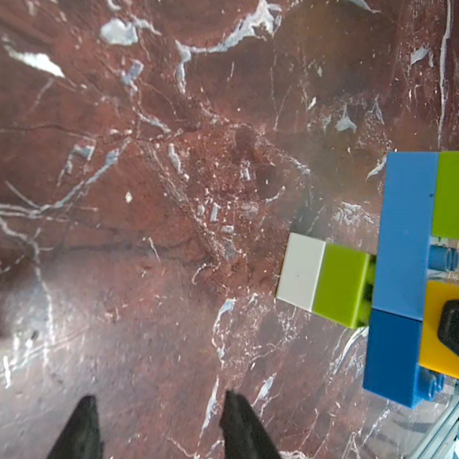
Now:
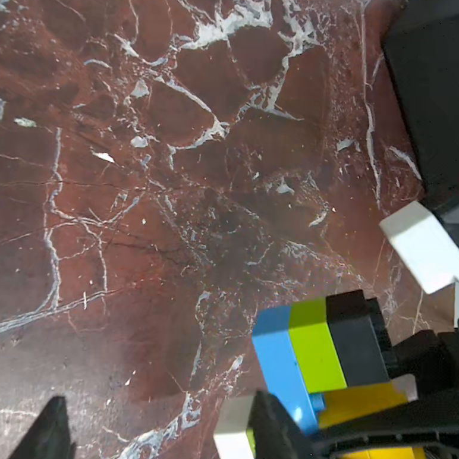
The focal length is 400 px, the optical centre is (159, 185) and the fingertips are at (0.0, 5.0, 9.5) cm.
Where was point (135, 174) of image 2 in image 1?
[112, 103]
